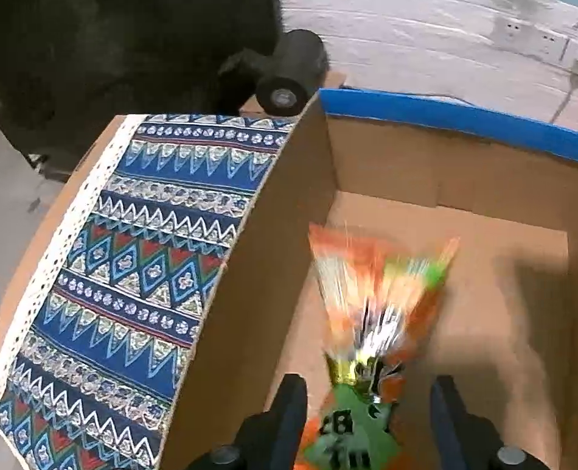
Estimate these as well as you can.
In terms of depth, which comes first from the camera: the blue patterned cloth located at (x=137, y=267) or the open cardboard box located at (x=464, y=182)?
The open cardboard box is nearer the lens.
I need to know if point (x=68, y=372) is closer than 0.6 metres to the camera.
Yes.
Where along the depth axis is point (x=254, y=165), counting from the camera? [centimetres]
Around 37.2 centimetres.
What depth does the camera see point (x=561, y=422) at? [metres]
Close to 0.187 metres.
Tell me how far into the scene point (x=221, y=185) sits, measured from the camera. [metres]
It's 0.370 metres away.
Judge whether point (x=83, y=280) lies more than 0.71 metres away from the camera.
No.
